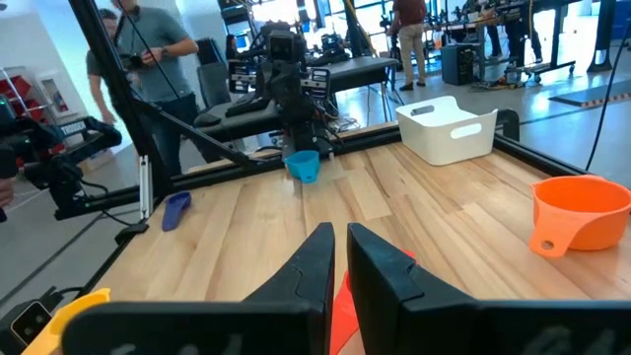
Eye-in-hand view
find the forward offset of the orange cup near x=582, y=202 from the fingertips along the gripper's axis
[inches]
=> 9.6
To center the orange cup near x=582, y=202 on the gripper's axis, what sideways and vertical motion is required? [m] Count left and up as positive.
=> -0.306, -0.100
